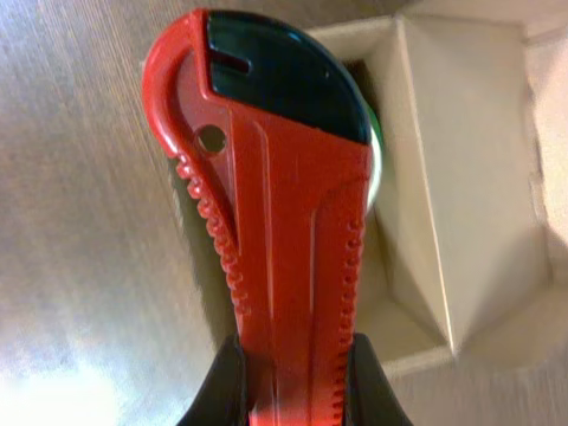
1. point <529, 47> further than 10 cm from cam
yep
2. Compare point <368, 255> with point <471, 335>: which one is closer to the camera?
point <471, 335>
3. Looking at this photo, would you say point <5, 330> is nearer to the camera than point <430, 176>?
nope
